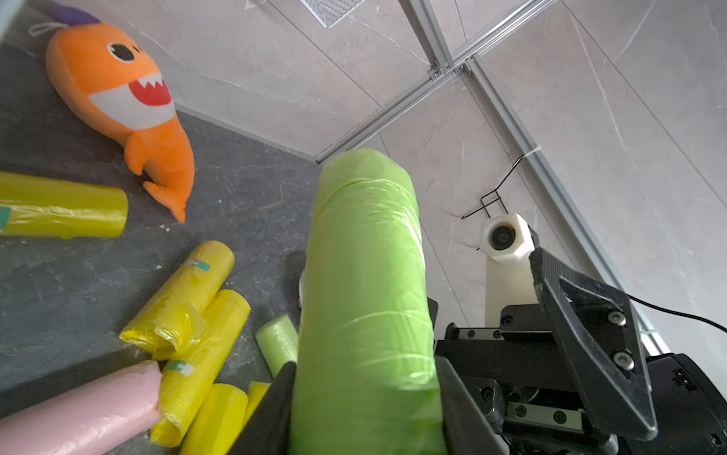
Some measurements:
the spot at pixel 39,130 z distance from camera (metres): 0.329
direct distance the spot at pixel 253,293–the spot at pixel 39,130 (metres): 0.304
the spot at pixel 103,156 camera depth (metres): 0.374
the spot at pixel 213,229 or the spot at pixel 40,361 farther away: spot at pixel 213,229
